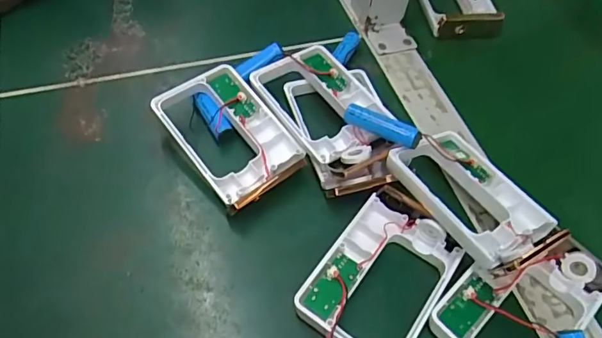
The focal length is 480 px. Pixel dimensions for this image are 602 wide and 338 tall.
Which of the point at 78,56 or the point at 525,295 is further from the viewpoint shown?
the point at 78,56

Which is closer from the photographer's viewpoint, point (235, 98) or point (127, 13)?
point (235, 98)

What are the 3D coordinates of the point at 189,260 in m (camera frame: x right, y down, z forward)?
(-0.069, 0.056, 0.296)

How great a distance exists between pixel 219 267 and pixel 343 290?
0.253ft

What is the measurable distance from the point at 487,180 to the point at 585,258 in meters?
0.074

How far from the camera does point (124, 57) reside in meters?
0.394

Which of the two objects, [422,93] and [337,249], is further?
[422,93]

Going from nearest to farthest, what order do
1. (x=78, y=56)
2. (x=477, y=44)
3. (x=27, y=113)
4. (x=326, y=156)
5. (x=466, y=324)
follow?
(x=466, y=324), (x=326, y=156), (x=27, y=113), (x=78, y=56), (x=477, y=44)

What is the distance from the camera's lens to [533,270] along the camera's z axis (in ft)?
0.982

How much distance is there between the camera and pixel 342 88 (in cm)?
35.6

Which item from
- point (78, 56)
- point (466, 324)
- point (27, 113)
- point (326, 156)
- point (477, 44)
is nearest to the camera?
point (466, 324)

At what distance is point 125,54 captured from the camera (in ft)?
1.297

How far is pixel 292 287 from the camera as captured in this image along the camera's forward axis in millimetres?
281

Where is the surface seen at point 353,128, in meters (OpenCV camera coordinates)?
(0.037, -0.028, 0.331)

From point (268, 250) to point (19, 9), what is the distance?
316mm

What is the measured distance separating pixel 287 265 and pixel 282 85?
0.479 feet

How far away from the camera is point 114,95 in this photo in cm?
36.8

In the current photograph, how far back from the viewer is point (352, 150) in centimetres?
32.4

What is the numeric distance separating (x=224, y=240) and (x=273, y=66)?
0.454ft

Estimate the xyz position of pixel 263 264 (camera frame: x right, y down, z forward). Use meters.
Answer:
(-0.023, 0.059, 0.296)

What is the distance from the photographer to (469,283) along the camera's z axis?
28.5 centimetres

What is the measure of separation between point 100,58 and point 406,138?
25.7cm

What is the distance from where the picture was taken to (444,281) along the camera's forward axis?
0.286 m
